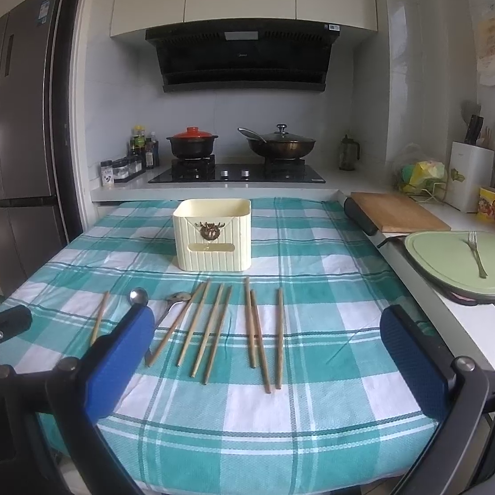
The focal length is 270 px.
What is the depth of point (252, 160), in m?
1.544
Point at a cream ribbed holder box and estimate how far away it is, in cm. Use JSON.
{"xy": [212, 230], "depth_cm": 53.8}
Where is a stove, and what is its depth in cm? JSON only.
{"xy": [185, 170], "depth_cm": 122.7}
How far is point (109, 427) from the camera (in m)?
0.215
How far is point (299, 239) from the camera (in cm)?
73.6
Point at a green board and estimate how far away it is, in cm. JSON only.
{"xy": [444, 254], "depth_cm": 48.3}
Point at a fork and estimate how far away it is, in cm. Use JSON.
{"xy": [472, 242], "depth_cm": 52.7}
